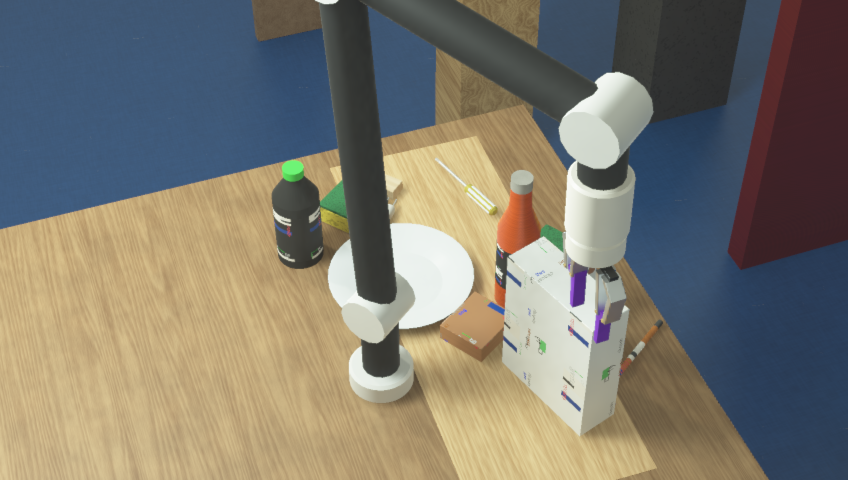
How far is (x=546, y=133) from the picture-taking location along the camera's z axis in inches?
143.72

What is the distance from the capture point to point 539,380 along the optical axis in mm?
1842

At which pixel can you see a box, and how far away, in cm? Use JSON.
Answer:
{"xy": [559, 339], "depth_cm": 174.8}

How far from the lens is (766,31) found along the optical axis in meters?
3.96

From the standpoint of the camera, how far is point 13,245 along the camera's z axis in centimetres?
207.7

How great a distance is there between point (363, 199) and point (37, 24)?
2661 mm

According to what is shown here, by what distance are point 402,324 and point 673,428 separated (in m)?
0.40

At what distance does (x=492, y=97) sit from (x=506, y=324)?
5.251 ft

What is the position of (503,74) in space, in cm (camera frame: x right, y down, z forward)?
(7.9, -16.4, 136.9)

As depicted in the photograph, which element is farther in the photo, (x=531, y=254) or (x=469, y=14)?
(x=531, y=254)

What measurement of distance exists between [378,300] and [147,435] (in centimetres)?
36.7

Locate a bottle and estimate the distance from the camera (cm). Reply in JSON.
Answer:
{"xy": [297, 218], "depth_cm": 196.6}

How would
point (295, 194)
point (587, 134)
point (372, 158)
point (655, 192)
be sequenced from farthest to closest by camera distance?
point (655, 192) → point (295, 194) → point (372, 158) → point (587, 134)

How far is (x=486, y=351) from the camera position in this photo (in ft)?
6.26

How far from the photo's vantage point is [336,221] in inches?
82.16

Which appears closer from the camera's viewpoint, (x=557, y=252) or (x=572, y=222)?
(x=572, y=222)

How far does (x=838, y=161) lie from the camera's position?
313.6 centimetres

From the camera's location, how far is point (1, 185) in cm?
351.6

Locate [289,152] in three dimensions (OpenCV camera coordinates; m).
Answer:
(-0.351, -0.228, 3.601)
